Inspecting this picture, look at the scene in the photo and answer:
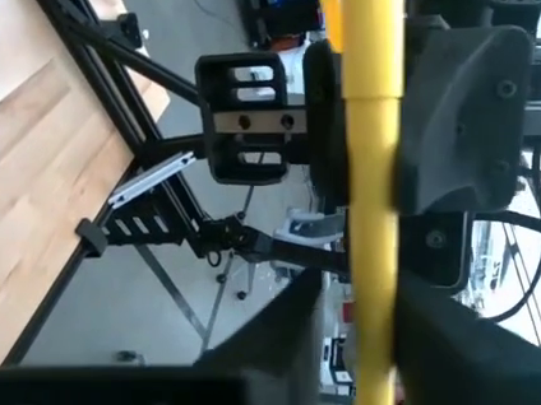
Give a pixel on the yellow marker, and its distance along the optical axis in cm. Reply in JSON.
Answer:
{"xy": [369, 173], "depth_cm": 8.6}

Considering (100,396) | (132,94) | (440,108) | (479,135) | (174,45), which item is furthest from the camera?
(174,45)

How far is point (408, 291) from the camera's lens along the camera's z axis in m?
0.085

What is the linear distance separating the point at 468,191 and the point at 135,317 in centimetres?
223.8

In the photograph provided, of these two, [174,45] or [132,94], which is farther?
[174,45]

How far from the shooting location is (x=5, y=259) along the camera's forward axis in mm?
507

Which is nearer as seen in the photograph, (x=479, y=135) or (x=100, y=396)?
(x=100, y=396)

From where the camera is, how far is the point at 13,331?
50.8 centimetres

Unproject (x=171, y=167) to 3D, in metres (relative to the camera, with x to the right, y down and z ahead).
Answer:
(-0.161, -0.057, 0.711)

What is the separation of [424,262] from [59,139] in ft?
1.838

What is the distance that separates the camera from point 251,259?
2.913 feet

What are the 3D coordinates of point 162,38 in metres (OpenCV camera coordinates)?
(-0.659, -1.018, 2.690)

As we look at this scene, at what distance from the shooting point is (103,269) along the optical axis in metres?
1.980

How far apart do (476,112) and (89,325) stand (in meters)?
2.005

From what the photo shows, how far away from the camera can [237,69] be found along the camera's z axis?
18.7 cm

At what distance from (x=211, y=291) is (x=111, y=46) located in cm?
247.8

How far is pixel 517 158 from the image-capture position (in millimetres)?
125

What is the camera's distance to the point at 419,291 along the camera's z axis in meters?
0.084
